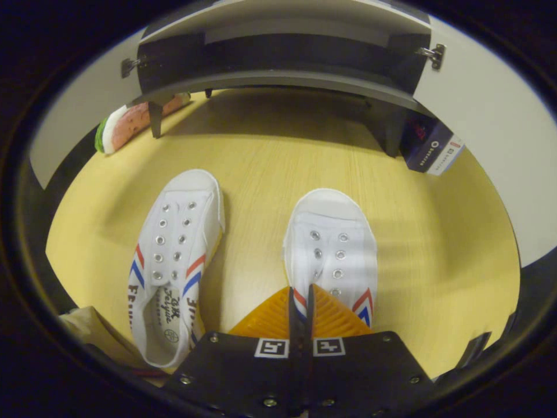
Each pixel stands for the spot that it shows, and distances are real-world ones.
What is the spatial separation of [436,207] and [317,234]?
18.2cm

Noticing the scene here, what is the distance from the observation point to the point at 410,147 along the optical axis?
214mm

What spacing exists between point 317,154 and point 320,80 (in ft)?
0.36

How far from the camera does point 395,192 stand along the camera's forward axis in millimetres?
194

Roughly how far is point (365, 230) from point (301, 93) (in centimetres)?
43.6

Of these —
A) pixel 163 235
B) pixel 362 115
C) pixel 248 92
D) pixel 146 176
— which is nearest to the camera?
pixel 163 235

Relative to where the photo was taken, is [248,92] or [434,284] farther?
[248,92]

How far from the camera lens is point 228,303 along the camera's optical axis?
0.428 ft

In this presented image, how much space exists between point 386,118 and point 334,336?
0.29 m

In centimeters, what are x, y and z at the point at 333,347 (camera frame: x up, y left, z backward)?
(-6.9, -2.2, -5.7)

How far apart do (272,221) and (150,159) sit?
23.5 centimetres

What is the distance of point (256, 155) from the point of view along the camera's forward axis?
0.753ft

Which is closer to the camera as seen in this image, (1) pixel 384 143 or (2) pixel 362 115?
(1) pixel 384 143

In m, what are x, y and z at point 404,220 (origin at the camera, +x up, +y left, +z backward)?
(-0.014, -0.139, -0.171)

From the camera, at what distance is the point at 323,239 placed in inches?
5.70

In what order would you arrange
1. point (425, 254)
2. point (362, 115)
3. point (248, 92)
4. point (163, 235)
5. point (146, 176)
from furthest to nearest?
point (248, 92) > point (362, 115) > point (146, 176) > point (425, 254) > point (163, 235)

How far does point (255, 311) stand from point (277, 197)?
0.13 metres

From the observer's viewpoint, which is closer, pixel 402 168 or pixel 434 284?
pixel 434 284

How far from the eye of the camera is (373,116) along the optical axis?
0.938ft

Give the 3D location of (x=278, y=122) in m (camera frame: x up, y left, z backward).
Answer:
(0.166, 0.003, -0.283)

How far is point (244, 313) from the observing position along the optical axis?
126mm

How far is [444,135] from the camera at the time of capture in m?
0.15

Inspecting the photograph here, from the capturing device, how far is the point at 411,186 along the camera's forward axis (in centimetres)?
20.1
